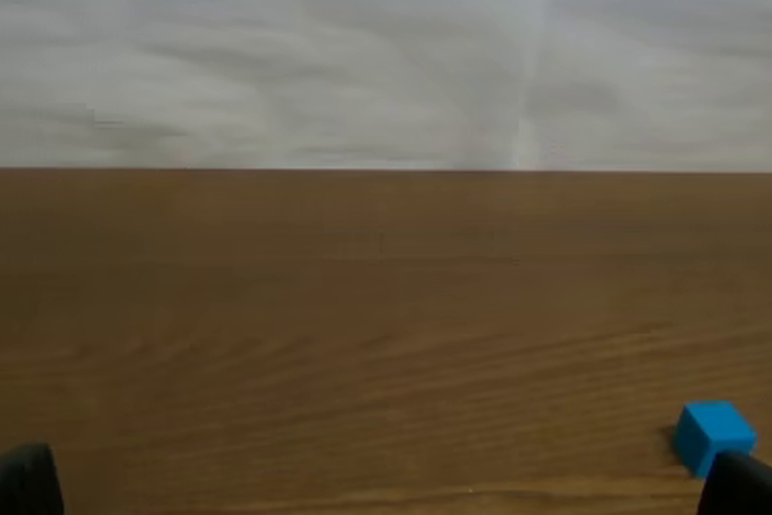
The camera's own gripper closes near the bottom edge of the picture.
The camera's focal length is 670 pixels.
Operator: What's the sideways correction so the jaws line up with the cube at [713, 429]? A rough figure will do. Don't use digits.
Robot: Right sixteen centimetres
